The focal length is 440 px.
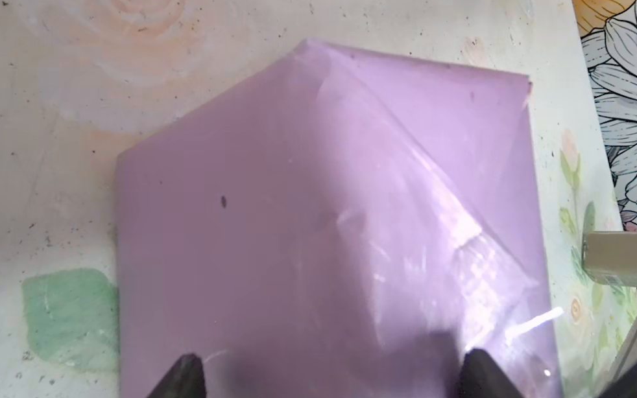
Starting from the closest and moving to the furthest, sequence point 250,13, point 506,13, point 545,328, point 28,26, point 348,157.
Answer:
1. point 348,157
2. point 545,328
3. point 28,26
4. point 250,13
5. point 506,13

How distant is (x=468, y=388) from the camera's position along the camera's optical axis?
9.2 cm

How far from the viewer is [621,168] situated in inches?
24.37

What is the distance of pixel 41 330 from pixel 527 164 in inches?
6.59

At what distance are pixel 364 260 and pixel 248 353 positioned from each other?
0.114 ft

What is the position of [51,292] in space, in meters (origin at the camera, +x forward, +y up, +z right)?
(0.165, -0.029, -0.094)

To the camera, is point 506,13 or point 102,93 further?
point 506,13

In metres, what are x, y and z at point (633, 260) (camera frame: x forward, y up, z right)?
(0.440, -0.055, 0.316)

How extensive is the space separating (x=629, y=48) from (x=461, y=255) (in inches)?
25.70

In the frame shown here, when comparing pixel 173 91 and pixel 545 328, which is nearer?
pixel 545 328

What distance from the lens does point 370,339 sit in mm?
80

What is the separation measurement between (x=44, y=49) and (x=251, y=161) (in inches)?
4.80

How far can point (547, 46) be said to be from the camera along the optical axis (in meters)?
0.47

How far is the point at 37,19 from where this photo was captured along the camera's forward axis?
6.39 inches

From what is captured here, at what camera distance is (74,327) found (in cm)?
17.0

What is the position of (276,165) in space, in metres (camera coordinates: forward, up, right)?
(0.087, 0.007, -0.008)

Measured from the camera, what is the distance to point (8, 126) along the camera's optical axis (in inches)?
6.18

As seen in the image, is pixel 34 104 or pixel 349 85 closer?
pixel 349 85

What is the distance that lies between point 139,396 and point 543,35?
0.50 metres

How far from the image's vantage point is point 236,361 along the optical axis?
101 mm

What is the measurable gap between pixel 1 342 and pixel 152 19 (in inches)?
4.97

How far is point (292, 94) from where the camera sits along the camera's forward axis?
0.270ft

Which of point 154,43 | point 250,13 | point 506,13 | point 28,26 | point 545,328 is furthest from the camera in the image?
point 506,13
